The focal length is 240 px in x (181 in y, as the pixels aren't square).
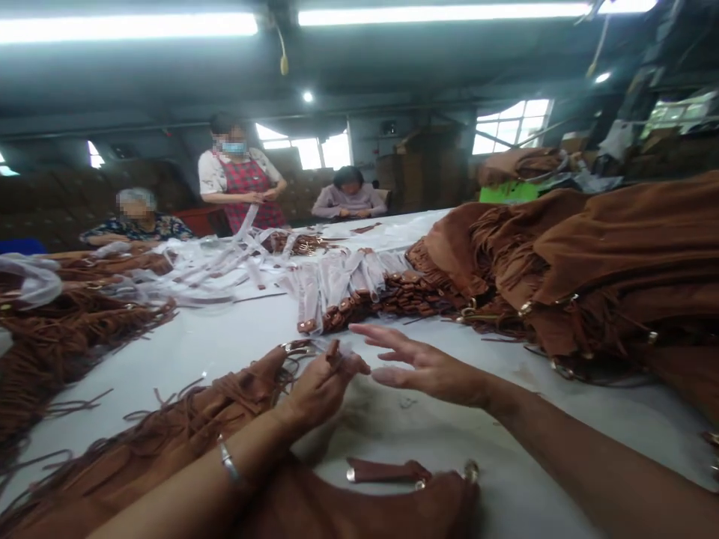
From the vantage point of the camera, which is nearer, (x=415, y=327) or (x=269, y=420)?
(x=269, y=420)

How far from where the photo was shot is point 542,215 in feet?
1.715

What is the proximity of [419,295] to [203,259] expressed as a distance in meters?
0.928

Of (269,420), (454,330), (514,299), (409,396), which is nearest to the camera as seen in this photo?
(269,420)

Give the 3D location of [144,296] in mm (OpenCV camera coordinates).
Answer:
(-642, 108, 651)

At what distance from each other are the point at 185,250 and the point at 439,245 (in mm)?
1075

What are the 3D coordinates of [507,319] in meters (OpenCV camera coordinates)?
(0.253, 0.115, 0.435)

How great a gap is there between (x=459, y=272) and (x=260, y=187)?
5.168ft

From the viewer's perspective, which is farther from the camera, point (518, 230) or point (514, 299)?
point (518, 230)

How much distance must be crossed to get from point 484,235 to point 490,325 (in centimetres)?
24.3

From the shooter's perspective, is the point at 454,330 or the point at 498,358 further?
the point at 454,330

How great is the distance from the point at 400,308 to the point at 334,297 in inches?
5.44

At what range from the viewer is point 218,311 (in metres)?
0.596

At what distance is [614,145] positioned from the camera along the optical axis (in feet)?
4.931

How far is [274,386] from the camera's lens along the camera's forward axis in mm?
332

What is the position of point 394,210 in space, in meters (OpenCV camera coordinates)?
(0.816, -1.898, 5.819)

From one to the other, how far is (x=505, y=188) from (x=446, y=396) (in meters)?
1.810

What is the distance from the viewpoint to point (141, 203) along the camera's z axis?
1507 millimetres

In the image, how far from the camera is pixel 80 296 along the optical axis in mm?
448

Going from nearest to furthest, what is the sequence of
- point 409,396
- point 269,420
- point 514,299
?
point 269,420 < point 409,396 < point 514,299

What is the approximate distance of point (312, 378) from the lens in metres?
0.252

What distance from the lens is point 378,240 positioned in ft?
3.579

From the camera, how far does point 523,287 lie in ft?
1.289
